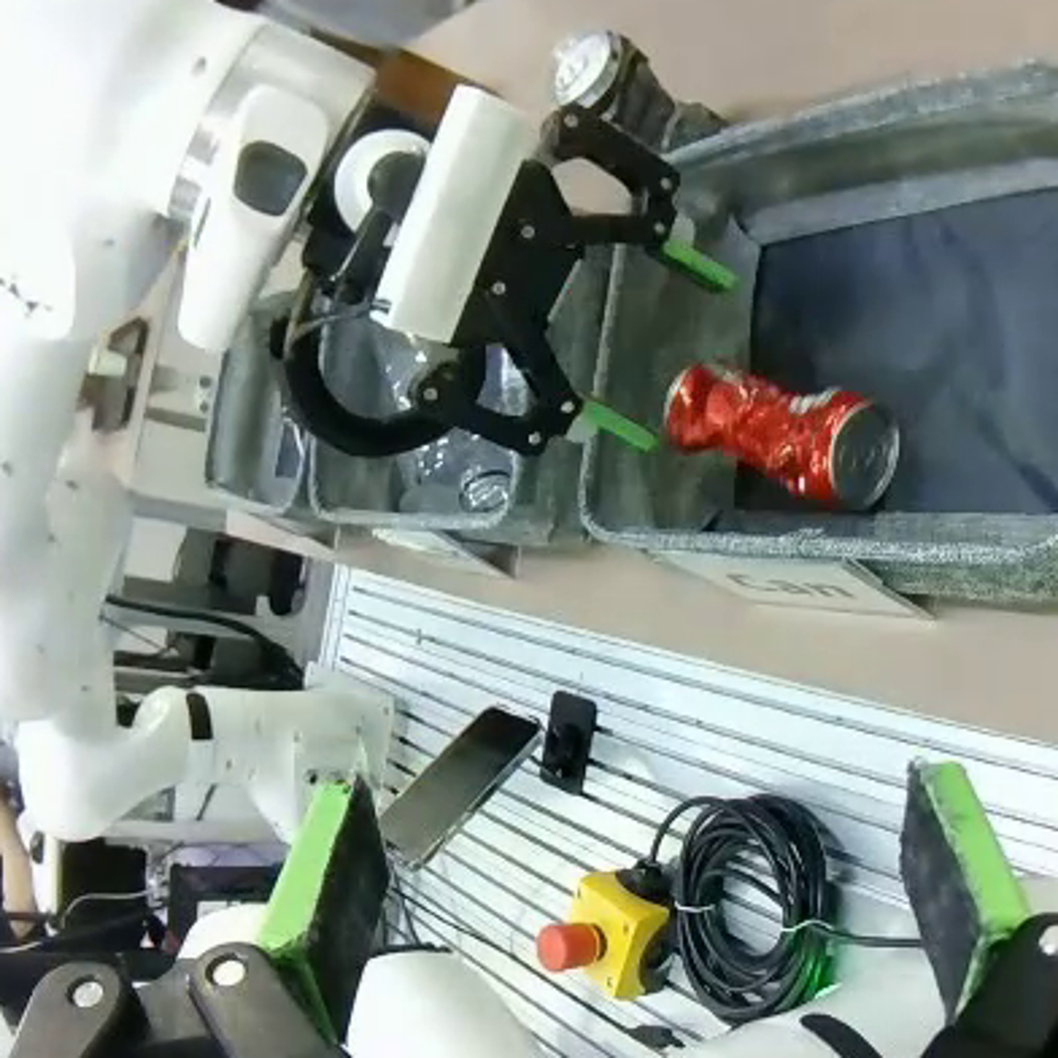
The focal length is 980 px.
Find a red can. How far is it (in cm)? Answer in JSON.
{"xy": [784, 430], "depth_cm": 45.7}
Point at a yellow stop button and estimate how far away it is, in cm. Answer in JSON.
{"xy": [611, 921], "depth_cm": 70.1}
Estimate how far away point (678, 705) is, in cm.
76.1
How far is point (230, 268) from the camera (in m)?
0.311
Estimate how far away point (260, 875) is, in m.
2.385
